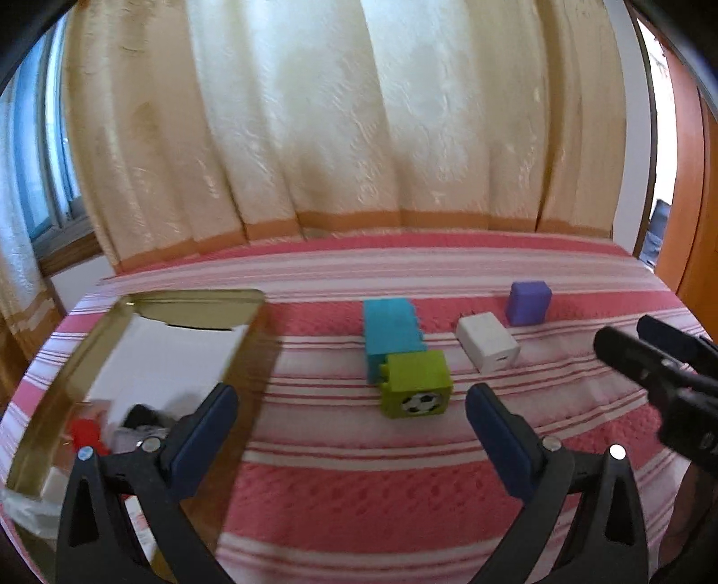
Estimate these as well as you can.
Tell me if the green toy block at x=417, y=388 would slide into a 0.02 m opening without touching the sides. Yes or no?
No.

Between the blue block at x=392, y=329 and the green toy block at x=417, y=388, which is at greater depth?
The blue block.

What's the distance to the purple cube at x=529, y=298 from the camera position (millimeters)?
Roughly 211 mm.

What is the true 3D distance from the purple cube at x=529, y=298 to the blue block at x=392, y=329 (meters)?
Roughly 0.135 m.

